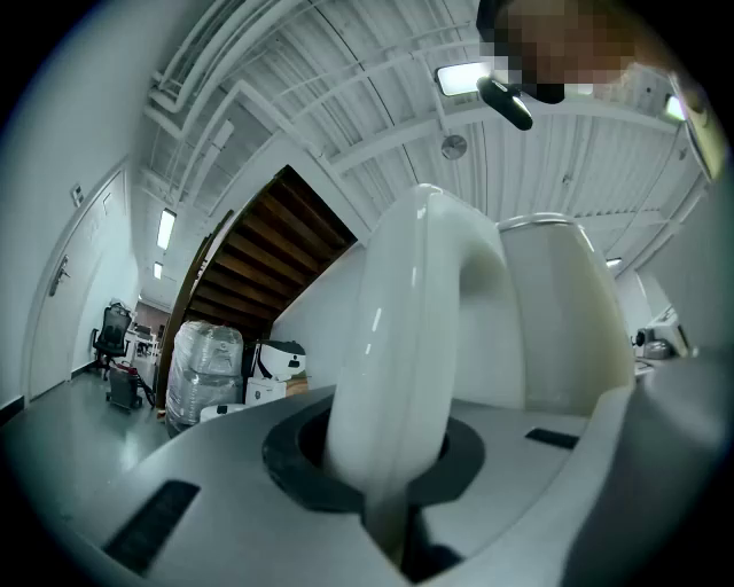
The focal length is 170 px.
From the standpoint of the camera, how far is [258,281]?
2021 mm

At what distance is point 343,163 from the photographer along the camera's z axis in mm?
1292

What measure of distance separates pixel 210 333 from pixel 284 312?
1.56 metres

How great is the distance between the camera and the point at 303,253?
2.17 m

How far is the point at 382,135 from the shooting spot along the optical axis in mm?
1114

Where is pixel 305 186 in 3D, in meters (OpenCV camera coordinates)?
(-0.650, -1.153, 1.610)

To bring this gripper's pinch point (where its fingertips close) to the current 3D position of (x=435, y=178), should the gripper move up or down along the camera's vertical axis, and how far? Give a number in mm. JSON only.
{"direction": "up", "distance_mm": 1263}

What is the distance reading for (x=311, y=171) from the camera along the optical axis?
130.4cm

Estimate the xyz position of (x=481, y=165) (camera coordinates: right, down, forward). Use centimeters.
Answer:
(114.7, -129.8, 131.1)

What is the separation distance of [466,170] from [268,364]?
2.87 metres

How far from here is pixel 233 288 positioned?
190.9cm

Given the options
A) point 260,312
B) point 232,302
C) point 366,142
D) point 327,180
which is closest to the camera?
point 366,142

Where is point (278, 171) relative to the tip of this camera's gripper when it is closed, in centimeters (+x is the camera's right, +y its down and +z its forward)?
(-81.0, -117.0, 116.1)

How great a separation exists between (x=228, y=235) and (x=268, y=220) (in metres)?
0.46

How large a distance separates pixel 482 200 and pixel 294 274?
8.463 ft

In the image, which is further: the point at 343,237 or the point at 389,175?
the point at 343,237

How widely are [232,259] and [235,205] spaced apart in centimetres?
62.7

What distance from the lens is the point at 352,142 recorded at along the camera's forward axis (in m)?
1.27

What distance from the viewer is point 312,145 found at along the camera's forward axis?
3.588ft

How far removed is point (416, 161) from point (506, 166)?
0.96 metres

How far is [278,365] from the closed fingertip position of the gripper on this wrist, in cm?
192.9

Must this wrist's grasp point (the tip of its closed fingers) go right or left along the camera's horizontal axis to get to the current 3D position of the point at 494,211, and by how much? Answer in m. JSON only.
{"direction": "right", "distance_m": 1.633}

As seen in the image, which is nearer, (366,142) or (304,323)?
(366,142)

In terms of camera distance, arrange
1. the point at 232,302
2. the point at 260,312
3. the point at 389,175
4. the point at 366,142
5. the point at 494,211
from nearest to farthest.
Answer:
the point at 366,142
the point at 389,175
the point at 494,211
the point at 232,302
the point at 260,312

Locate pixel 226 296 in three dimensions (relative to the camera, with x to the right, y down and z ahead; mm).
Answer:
(-1909, 25, 1982)

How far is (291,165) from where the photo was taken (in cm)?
123.5
